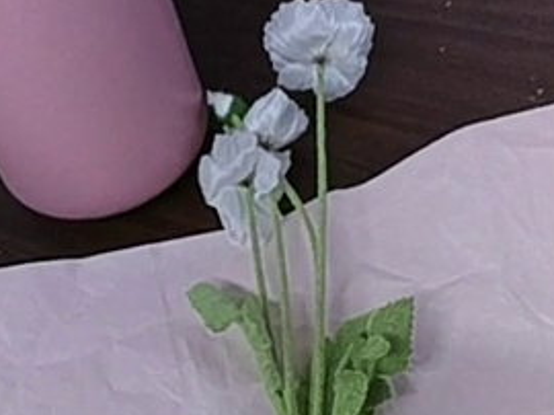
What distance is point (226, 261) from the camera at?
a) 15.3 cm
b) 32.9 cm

b)

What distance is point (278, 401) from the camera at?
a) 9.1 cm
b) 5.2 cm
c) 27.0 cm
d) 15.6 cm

c)

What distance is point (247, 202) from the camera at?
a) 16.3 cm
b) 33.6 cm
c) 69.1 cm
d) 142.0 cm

b)

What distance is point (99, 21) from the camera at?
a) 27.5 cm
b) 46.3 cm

a)

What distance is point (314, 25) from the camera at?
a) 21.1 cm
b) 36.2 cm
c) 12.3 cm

b)

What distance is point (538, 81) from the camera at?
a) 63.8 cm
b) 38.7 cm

b)

